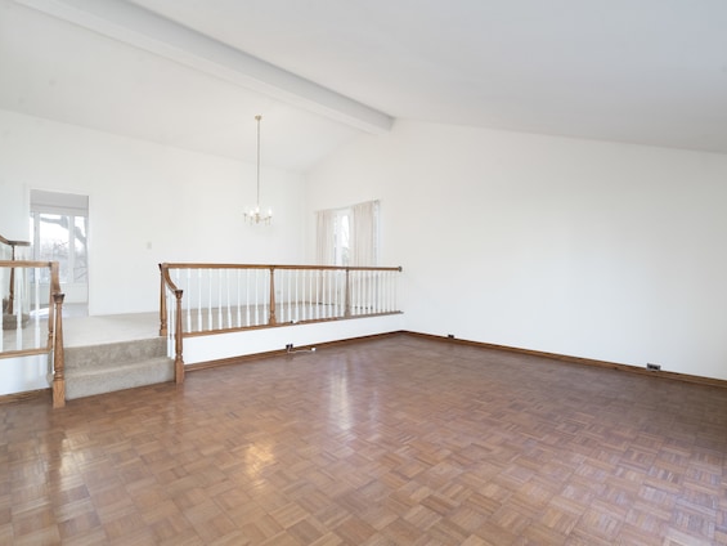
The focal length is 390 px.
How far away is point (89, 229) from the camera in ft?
19.7

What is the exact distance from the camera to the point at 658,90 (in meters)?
2.62

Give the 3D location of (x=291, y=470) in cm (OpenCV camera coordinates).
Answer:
(-43, 116, 227)

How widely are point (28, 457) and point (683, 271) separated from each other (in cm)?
616

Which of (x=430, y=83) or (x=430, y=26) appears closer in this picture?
(x=430, y=26)

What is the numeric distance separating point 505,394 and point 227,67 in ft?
15.4

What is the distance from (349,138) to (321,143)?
0.60 meters

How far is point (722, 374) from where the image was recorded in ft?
13.9

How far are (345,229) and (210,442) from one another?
609 cm

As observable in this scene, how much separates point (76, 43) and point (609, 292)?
6999mm

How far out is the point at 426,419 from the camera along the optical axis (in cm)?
309

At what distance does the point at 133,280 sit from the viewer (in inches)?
254

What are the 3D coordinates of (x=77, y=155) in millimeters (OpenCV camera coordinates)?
(-4451, -1833, 5954)

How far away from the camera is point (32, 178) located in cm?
559

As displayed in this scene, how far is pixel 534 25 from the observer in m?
2.21

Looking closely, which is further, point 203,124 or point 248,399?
point 203,124

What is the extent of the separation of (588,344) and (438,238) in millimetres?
2733

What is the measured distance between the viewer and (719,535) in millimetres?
1805

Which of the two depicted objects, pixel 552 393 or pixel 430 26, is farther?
pixel 552 393

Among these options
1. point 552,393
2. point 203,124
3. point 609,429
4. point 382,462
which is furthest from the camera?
point 203,124

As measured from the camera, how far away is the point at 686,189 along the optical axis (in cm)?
439

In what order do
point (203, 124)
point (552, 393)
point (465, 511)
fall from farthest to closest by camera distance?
point (203, 124), point (552, 393), point (465, 511)

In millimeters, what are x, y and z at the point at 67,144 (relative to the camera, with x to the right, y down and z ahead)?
(-4546, -1964, 5867)
